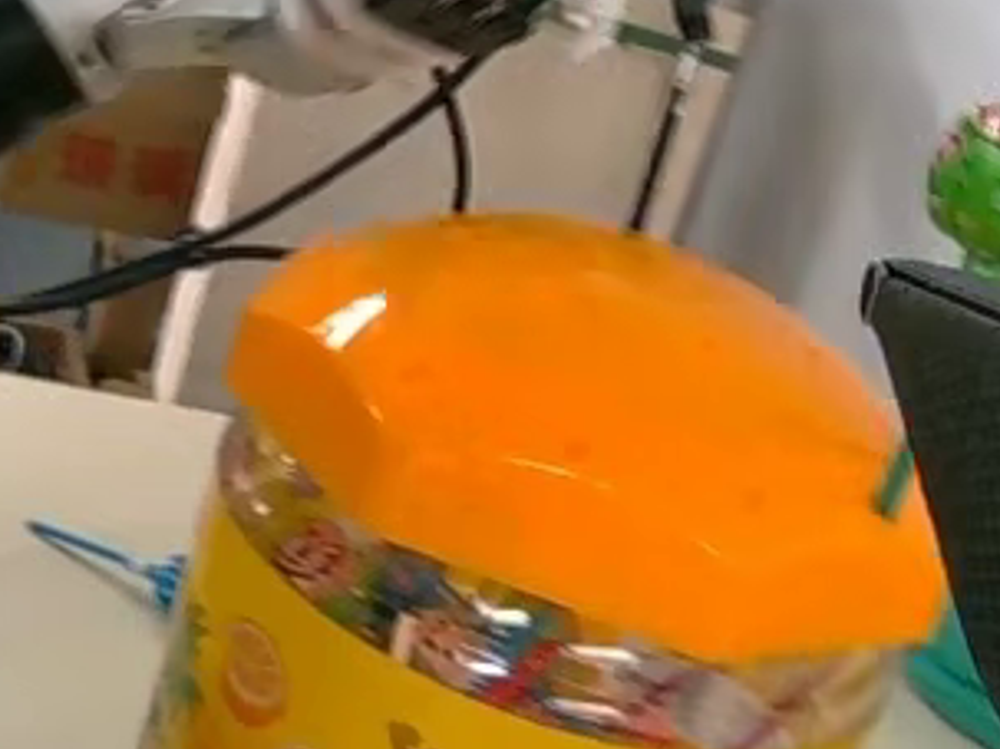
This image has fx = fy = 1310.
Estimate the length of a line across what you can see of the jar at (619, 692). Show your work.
True span ≈ 12.8 cm
Endpoints: (187, 590), (854, 748)
Span in the image = √((854 - 187)² + (748 - 590)²) = 685 px
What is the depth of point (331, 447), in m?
0.226
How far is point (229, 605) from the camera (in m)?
0.244
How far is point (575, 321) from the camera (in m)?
0.240
